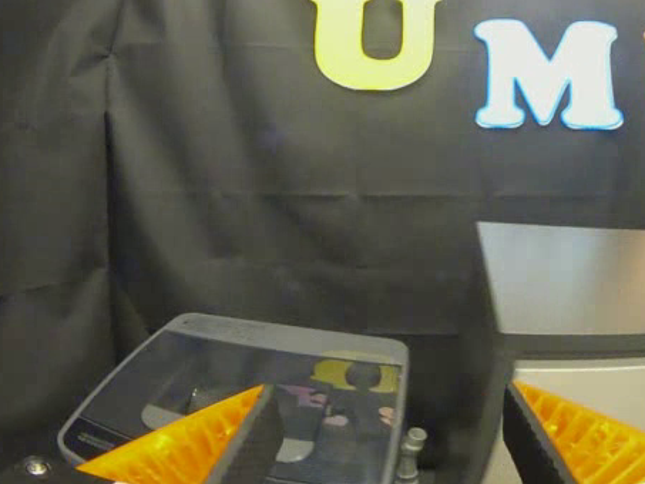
The camera sees pixel 143,326 at a depth of 111.1 centimeters.
The image puts pixel 437,88 at a depth of 101.9 centimeters.
Pixel 409,296 lies at roughly 111.9 centimeters from the camera.
Relative to pixel 113,57, pixel 422,293 is further back by 21.0 centimeters.
From where the picture was taken, pixel 329,2 is about 98.1 centimeters away.
Measured from the camera, pixel 32,80 is 72.8 centimeters away.
The distance separating pixel 409,296 and pixel 437,88 is roughly 58.1 centimeters.
